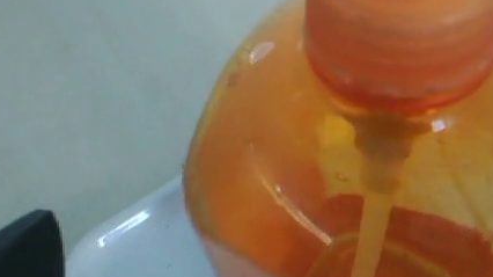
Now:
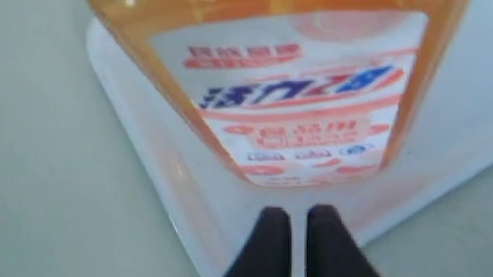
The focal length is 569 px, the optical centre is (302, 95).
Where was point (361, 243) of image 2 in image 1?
out of view
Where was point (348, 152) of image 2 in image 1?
out of view
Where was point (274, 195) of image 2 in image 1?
out of view
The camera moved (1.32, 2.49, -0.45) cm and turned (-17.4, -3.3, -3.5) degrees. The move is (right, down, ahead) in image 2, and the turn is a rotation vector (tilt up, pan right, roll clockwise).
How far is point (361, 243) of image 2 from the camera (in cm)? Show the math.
Same point in image 1: out of view, so can't triangulate
Depth ≈ 27.0 cm
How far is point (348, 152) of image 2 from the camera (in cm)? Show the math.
Same point in image 1: out of view, so can't triangulate
Depth ≈ 22.5 cm
